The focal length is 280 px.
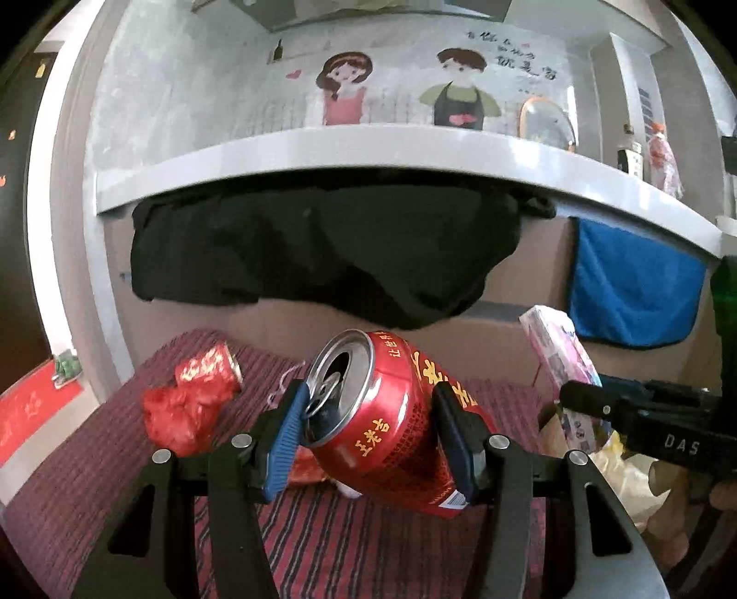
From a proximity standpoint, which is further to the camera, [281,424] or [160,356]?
[160,356]

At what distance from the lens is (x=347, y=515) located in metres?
0.20

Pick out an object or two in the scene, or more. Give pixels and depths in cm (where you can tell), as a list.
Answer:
- crumpled red plastic bag [178,410]: 21.4 cm
- dented red drink can [383,423]: 9.0 cm
- red paper cup [216,367]: 30.6 cm
- blue towel [635,286]

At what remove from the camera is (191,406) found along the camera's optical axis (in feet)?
0.74

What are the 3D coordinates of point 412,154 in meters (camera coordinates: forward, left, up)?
(0.277, -0.049, 0.173)

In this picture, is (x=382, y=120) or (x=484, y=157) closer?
(x=484, y=157)

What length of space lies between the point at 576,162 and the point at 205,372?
516 millimetres

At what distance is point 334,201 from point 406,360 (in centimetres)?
25.9

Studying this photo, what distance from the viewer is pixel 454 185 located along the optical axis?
0.29 meters

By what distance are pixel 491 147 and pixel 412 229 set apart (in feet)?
0.44

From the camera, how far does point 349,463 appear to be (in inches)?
3.56

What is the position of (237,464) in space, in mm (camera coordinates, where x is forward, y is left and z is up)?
(62, 35, -41)

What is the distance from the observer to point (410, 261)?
305 mm

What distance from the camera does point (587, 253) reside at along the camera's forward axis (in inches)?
10.90

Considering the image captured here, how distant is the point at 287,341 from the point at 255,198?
0.22 m

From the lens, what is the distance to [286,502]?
20.1 cm

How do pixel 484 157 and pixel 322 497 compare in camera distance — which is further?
pixel 484 157

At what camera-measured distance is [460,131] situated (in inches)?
10.06
